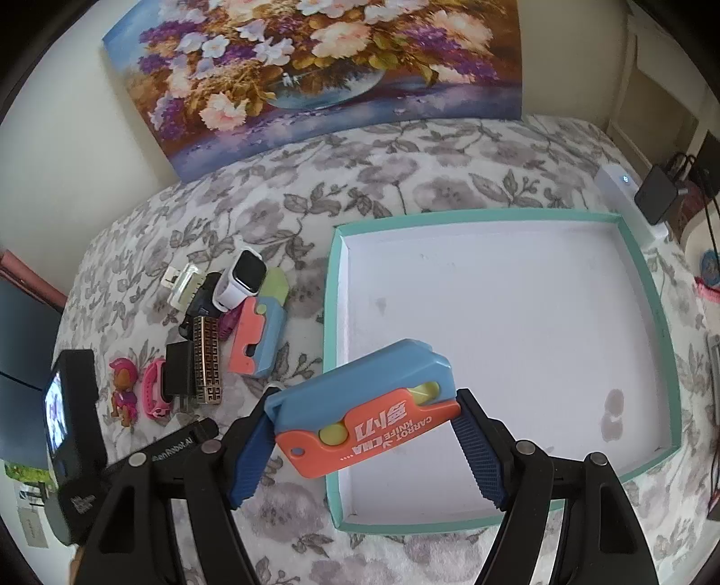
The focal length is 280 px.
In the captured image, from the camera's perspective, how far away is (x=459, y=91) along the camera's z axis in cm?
27.2

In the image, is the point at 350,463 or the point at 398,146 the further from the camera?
the point at 398,146

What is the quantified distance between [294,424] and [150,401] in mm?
275

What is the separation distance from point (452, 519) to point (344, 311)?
0.185 meters

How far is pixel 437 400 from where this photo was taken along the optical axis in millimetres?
99

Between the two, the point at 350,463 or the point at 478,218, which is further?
the point at 478,218

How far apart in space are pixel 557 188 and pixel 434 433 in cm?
29.0

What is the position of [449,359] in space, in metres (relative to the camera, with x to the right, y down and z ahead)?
(0.062, 0.031, 0.195)

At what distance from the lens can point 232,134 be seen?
33.3 centimetres

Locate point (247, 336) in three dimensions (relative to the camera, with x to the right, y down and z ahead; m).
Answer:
(-0.100, 0.017, 0.219)

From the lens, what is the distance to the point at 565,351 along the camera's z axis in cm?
17.6

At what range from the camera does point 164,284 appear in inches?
9.42

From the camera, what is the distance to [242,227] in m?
0.300

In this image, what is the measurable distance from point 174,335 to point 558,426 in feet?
1.261

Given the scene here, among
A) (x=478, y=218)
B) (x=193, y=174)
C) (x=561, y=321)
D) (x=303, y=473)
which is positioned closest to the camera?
(x=303, y=473)

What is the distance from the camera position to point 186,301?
9.96 inches

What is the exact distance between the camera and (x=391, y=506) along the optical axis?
16.4 centimetres

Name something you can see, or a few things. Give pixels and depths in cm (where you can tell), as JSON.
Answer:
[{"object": "teal tray", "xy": [648, 315]}, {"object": "toy knife", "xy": [365, 414], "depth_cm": 9.2}]
